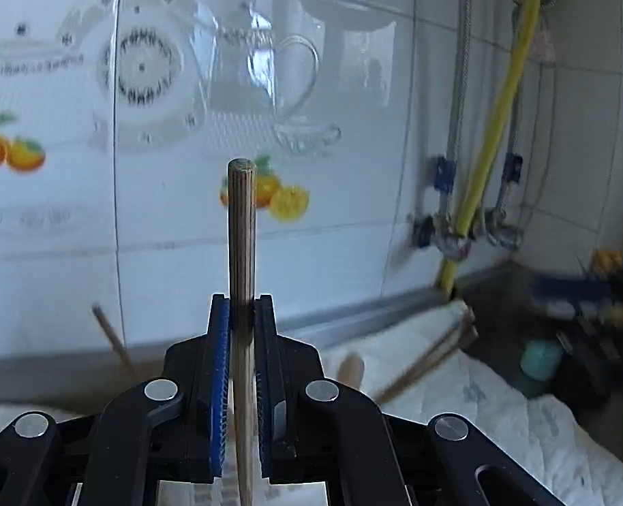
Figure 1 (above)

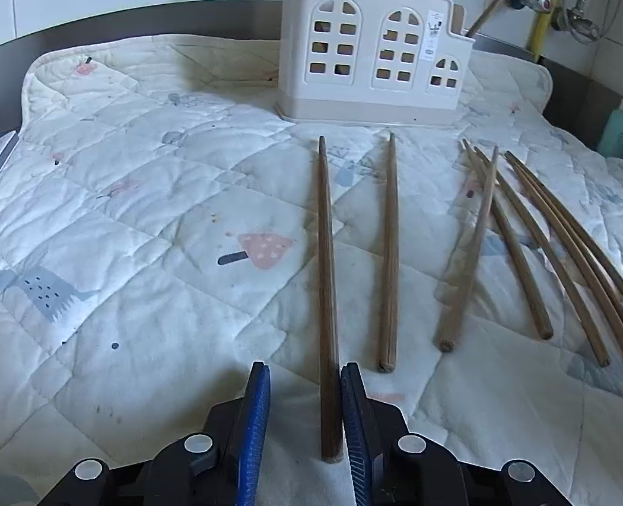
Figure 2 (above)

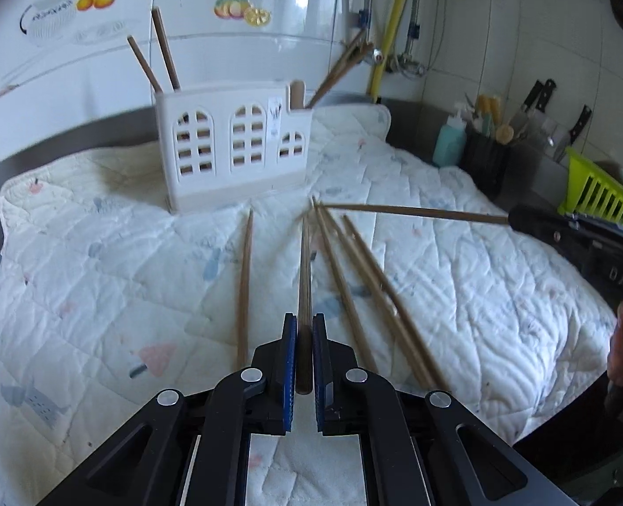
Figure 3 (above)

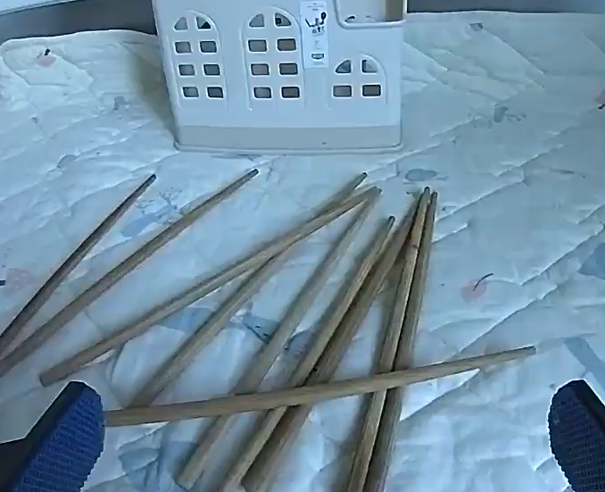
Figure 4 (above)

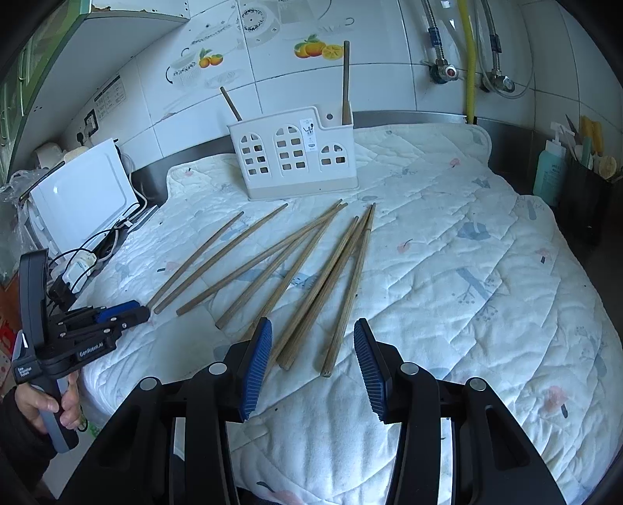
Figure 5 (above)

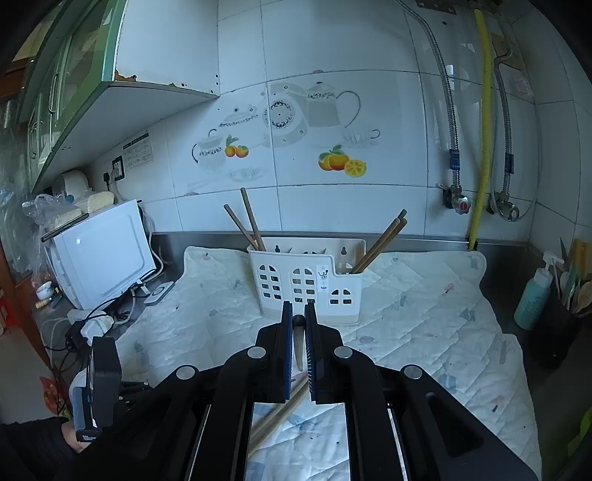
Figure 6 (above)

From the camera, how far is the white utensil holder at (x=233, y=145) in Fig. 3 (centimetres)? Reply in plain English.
The camera is 27.5 centimeters from the white utensil holder at (x=233, y=145) in Fig. 3.
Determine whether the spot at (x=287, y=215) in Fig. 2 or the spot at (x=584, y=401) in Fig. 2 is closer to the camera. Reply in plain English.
The spot at (x=584, y=401) in Fig. 2, by the look of it.
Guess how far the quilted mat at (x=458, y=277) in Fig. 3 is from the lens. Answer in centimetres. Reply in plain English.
It's 24.9 centimeters away.
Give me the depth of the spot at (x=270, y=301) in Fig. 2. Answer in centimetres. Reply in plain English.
Around 15.2 centimeters.
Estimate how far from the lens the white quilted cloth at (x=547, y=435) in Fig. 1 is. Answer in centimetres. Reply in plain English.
That's 45.0 centimeters.
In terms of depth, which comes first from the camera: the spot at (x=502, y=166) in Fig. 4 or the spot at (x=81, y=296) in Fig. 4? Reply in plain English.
The spot at (x=81, y=296) in Fig. 4 is closest.
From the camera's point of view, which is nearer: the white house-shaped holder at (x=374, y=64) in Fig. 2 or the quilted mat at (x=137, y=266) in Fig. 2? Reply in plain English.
The quilted mat sits closer.
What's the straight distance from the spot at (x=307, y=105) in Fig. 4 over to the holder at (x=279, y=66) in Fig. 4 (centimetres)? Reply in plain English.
Roughly 3.8 centimeters in a straight line.
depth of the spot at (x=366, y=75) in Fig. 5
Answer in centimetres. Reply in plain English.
I'd estimate 35.8 centimeters.
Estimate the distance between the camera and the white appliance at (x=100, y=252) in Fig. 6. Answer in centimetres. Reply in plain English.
Depth: 44.3 centimeters.
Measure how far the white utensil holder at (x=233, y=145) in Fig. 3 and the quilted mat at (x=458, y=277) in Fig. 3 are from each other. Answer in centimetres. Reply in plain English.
approx 27.8 centimeters
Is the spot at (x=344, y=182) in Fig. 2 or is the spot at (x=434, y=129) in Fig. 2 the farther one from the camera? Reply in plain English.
It would be the spot at (x=434, y=129) in Fig. 2.
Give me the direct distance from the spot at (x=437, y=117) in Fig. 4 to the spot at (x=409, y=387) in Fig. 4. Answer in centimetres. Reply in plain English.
Roughly 29.5 centimeters.
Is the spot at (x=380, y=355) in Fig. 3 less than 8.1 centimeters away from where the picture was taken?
nope
